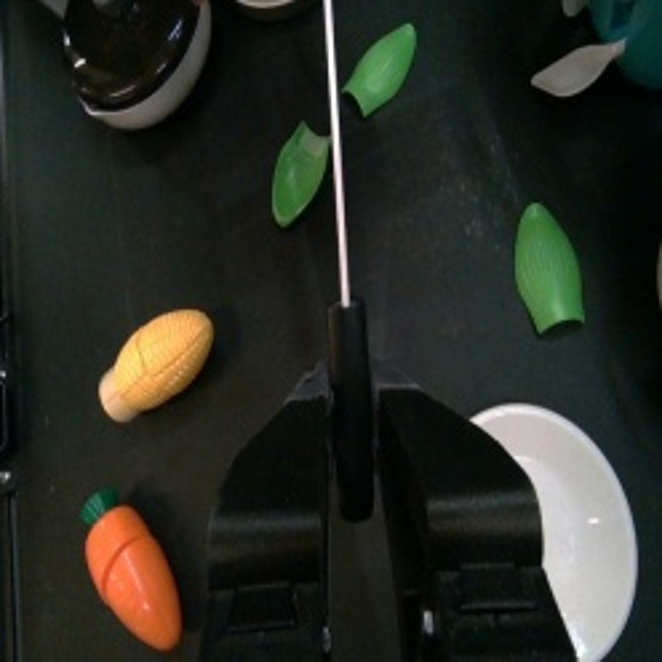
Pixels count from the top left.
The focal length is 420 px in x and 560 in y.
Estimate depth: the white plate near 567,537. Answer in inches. around 8.1 in
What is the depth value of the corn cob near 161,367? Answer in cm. around 24.7 cm
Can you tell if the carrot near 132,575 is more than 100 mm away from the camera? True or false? true
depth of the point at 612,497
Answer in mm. around 202 mm
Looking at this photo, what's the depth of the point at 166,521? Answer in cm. around 25.8 cm
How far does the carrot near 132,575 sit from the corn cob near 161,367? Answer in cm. around 8.8 cm
